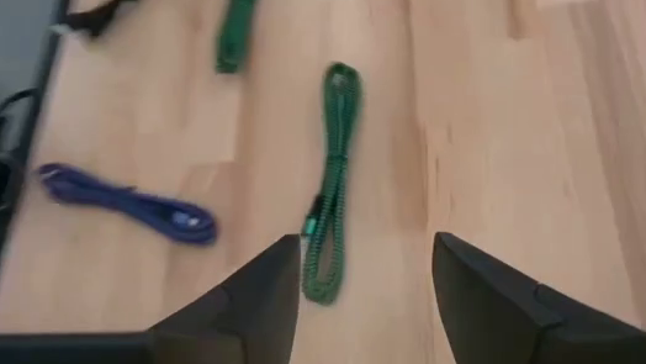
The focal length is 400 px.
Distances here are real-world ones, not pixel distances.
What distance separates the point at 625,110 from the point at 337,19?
0.718 ft

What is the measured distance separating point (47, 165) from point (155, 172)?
10.4 cm

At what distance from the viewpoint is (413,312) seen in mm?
242

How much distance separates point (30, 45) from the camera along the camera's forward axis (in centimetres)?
41.1

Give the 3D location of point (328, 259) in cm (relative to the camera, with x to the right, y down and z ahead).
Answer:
(0.4, 5.1, 26.2)

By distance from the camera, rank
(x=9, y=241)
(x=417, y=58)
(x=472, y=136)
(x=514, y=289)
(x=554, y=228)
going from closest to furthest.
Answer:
(x=514, y=289) < (x=554, y=228) < (x=472, y=136) < (x=417, y=58) < (x=9, y=241)

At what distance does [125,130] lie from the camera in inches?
13.47

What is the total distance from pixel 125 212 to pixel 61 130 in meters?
0.118

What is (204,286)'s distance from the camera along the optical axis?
279 mm

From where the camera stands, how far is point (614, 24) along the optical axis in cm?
27.2

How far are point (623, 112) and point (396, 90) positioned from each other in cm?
14.9

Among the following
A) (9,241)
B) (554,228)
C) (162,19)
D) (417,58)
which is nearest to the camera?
(554,228)

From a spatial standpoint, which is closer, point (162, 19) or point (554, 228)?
point (554, 228)

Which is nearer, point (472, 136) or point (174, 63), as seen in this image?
point (472, 136)

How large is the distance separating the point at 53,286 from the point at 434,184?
0.294 metres

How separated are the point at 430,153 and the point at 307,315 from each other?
135 millimetres

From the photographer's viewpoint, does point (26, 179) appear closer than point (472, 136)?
No

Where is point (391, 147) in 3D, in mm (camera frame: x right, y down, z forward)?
(48, -24, 280)

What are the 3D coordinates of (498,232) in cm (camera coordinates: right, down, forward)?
(11.0, 3.1, 24.5)

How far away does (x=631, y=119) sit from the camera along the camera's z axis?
249 millimetres

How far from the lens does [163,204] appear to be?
29.6cm

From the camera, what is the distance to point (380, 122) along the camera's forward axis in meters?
0.289

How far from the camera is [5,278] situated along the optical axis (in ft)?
1.049
